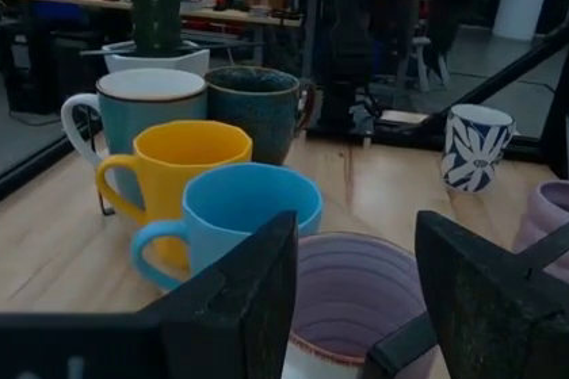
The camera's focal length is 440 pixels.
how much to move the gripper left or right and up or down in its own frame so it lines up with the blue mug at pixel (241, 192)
The sideways and vertical offset from the gripper's axis to the blue mug at pixel (241, 192) is 2.8 inches to the left and 3.0 inches down.

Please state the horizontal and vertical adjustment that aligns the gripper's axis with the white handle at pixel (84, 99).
You'd move 9.2 inches to the left and 1.2 inches down.

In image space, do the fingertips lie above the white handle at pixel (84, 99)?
No.

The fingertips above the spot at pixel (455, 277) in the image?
Yes.

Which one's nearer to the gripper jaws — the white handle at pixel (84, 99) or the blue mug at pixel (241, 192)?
It would be the blue mug.

